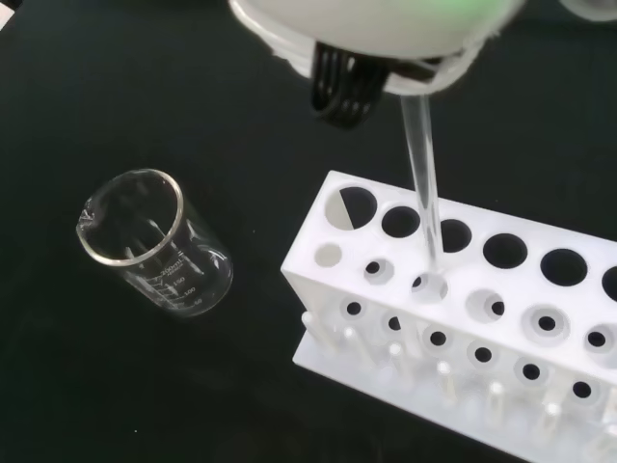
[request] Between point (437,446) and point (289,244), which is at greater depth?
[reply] That's point (289,244).
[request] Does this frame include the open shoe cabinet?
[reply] no
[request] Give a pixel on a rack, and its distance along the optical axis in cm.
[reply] (464,327), 29.4 centimeters
